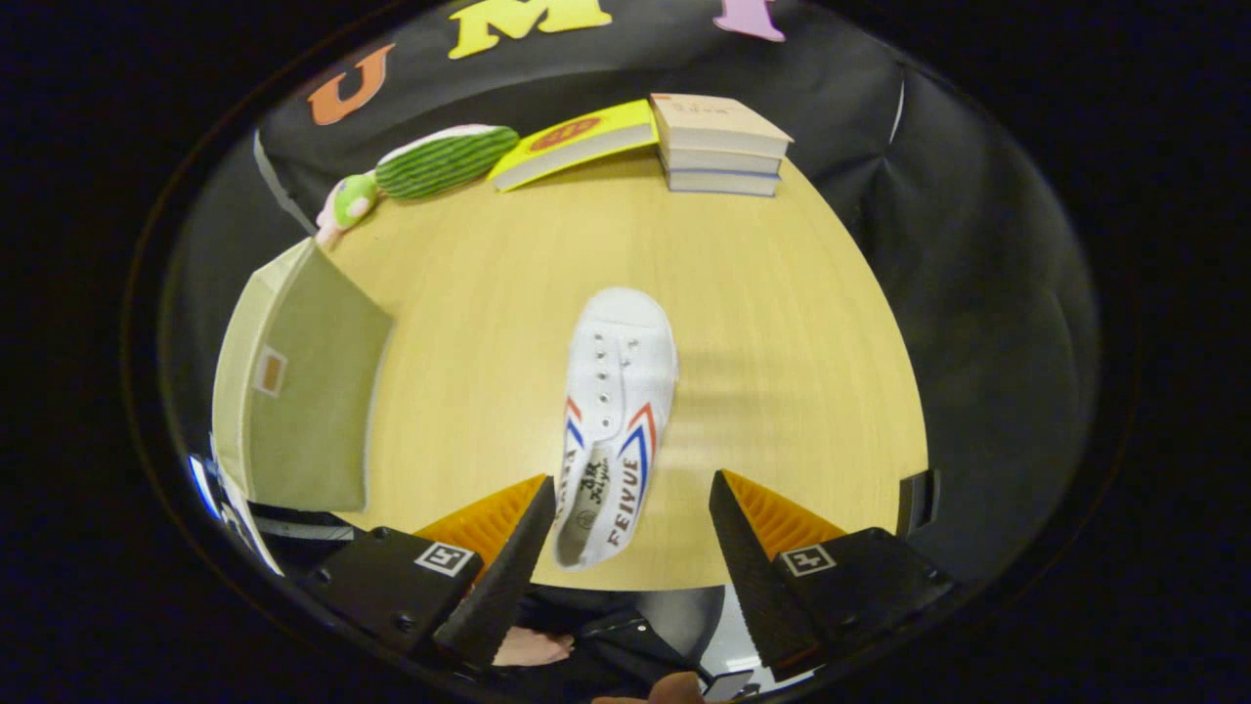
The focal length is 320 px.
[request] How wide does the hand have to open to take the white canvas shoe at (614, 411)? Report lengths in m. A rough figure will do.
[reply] I'd put it at 0.07 m.
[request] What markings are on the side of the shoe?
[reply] It has red and blue chevron stripes with the word FEIYUE.
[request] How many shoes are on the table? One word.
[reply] One
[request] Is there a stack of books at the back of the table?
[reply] Yes, at the back right.
